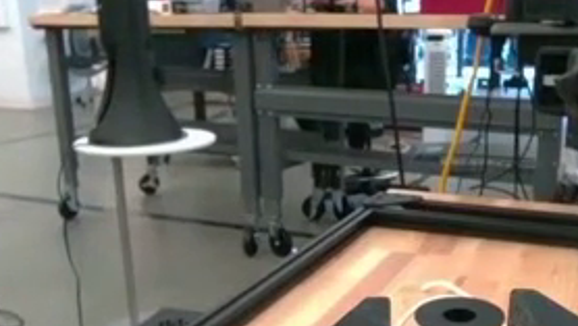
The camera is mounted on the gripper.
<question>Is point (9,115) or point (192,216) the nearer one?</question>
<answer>Point (192,216)</answer>
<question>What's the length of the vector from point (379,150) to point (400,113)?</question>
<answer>59 centimeters</answer>
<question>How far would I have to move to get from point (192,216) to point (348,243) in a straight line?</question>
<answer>279 centimeters</answer>
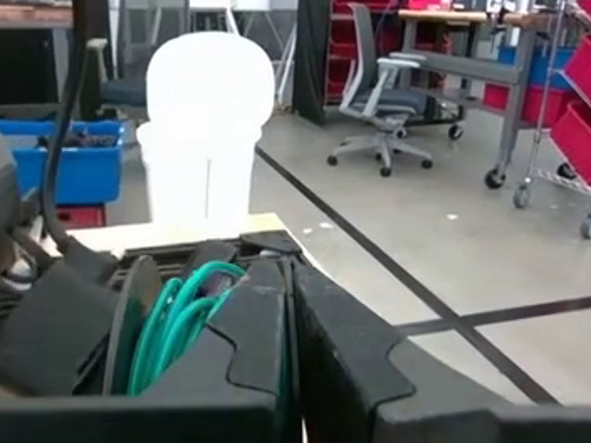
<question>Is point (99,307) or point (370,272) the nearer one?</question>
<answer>Point (99,307)</answer>
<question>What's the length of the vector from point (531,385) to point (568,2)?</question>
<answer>198 centimeters</answer>
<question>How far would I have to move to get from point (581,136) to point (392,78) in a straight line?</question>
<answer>115 centimeters</answer>
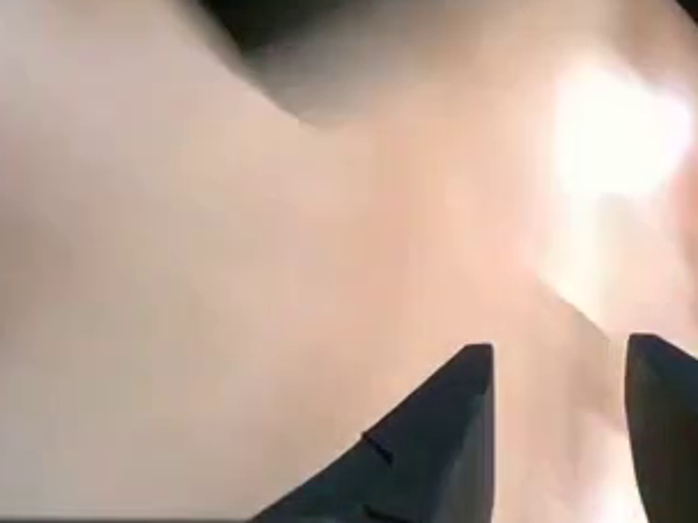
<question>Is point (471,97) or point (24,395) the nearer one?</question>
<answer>Point (24,395)</answer>
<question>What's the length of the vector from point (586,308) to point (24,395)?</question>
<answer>15 centimeters</answer>
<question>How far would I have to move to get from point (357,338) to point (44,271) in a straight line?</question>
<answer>6 centimeters</answer>
